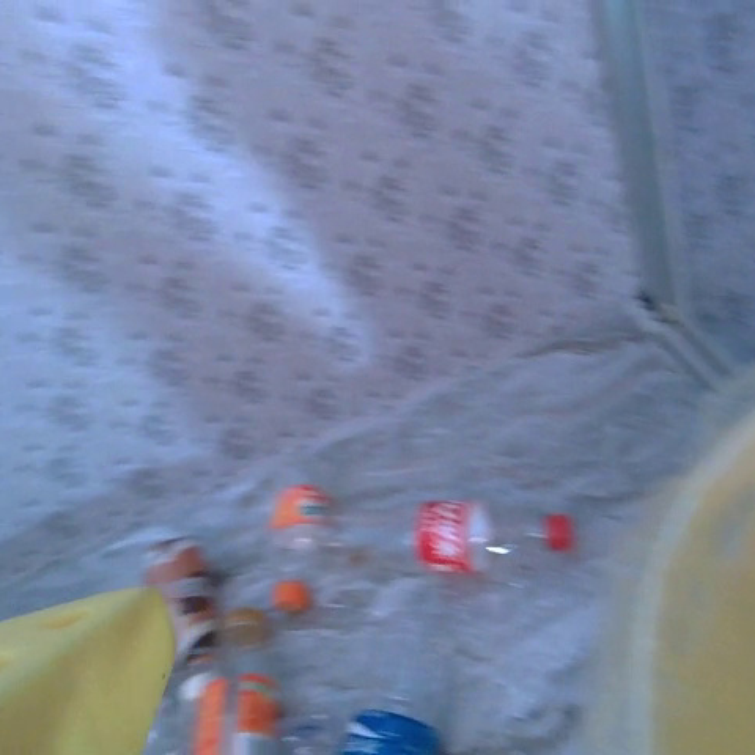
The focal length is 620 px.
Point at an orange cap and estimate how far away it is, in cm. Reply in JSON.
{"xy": [291, 593], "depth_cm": 55.7}
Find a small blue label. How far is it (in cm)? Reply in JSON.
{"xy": [378, 732], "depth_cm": 41.3}
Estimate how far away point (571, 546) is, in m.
0.531
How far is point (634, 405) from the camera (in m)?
0.619
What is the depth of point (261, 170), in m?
0.561
